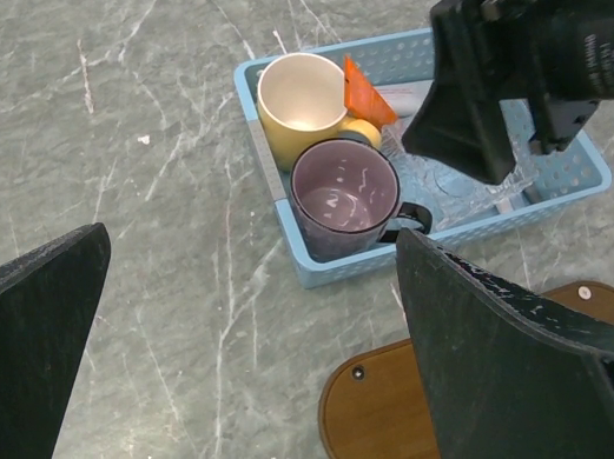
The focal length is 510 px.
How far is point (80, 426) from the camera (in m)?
0.392
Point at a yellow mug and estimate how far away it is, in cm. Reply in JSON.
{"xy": [304, 118], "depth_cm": 45.0}
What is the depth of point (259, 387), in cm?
41.6
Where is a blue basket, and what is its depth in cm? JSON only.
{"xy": [395, 58], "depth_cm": 52.8}
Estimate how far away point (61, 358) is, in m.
0.118
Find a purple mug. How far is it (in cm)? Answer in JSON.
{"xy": [343, 179], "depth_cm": 45.5}
